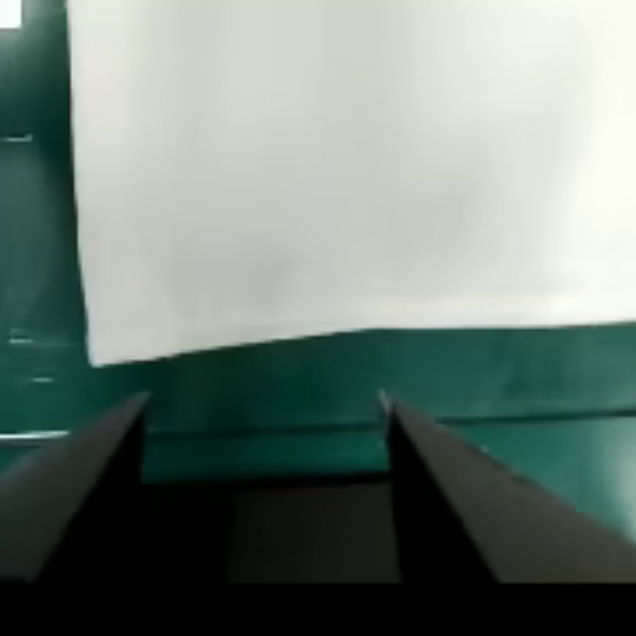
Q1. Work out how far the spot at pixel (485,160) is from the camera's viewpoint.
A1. approximately 0.232 m

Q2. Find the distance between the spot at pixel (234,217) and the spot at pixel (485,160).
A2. approximately 0.070 m

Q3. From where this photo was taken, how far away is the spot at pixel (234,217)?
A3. approximately 0.225 m

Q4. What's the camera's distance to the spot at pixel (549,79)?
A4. approximately 0.225 m

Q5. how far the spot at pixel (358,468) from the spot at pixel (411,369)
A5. approximately 0.037 m

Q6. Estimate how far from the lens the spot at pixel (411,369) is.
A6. approximately 0.259 m

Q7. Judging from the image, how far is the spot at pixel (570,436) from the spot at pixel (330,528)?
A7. approximately 0.083 m

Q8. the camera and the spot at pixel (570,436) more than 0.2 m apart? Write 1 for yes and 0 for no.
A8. 1

